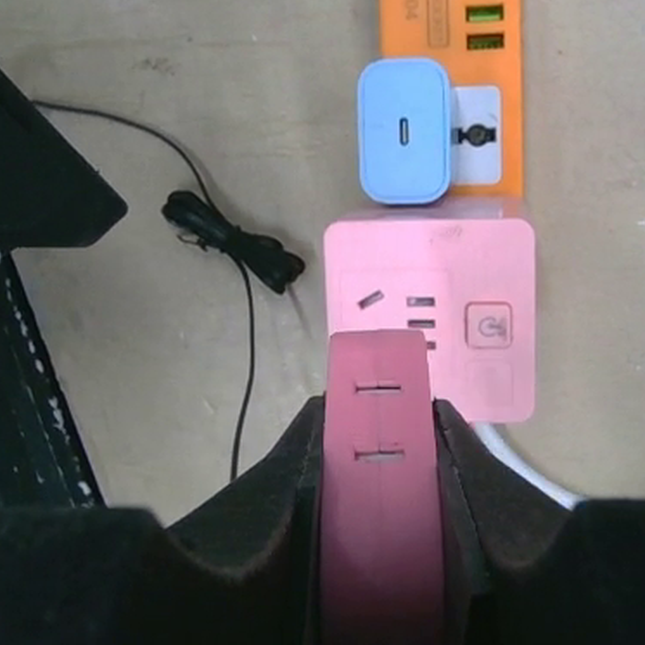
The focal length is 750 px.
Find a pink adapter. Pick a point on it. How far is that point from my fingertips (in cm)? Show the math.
Where the fingertips would meet: pixel (383, 389), depth ≈ 14.8 cm
Pink adapter: pixel (426, 267), depth ≈ 20.9 cm
Forward = object depth − fingertip depth = 20.9 − 14.8 = 6.1 cm
Right of the fingertips ≈ 1.1 cm
Down from the fingertips ≈ -2.3 cm
Total distance = √(forward² + right² + down²) = √(6.1² + 1.1² + (-2.3)²) = 6.6 cm
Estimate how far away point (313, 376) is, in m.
0.315
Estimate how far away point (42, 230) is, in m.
0.149
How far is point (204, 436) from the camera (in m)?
0.326
